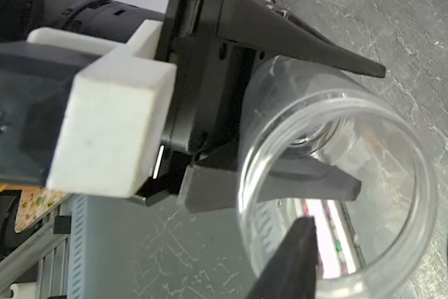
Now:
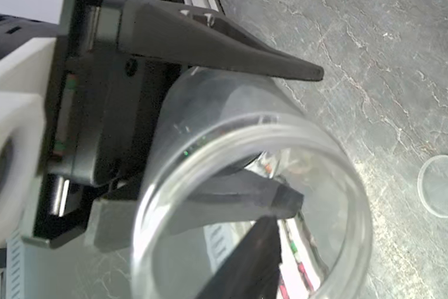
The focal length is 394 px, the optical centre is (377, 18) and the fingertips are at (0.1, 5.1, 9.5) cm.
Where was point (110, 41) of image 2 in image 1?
[211, 27]
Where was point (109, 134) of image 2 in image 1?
[202, 109]
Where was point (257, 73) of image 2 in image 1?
[331, 65]
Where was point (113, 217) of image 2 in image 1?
[200, 182]
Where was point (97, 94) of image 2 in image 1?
[196, 72]
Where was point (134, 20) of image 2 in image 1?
[233, 10]
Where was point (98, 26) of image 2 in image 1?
[200, 13]
